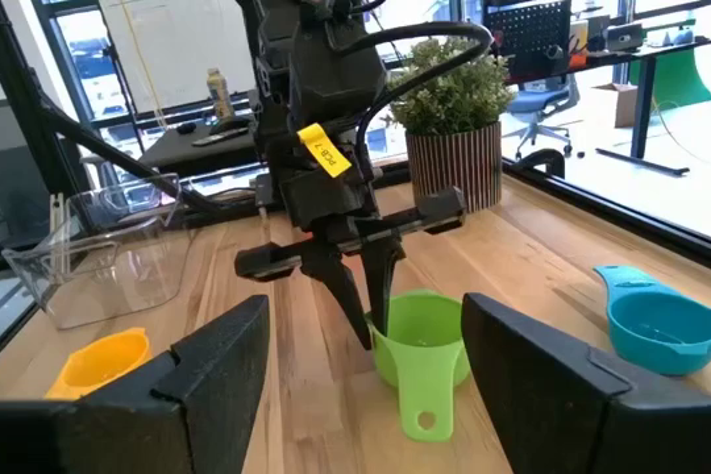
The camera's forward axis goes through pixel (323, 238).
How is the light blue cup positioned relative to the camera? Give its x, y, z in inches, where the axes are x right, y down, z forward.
(9.8, 2.6, 12.3)
